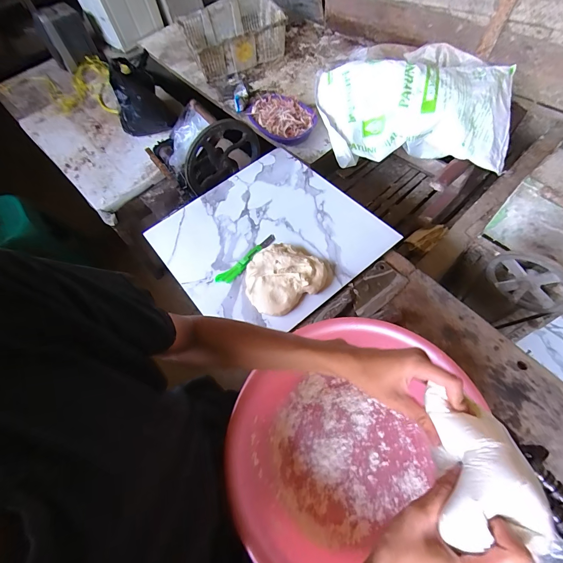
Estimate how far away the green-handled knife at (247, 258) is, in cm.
77.5
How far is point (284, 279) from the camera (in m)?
0.697
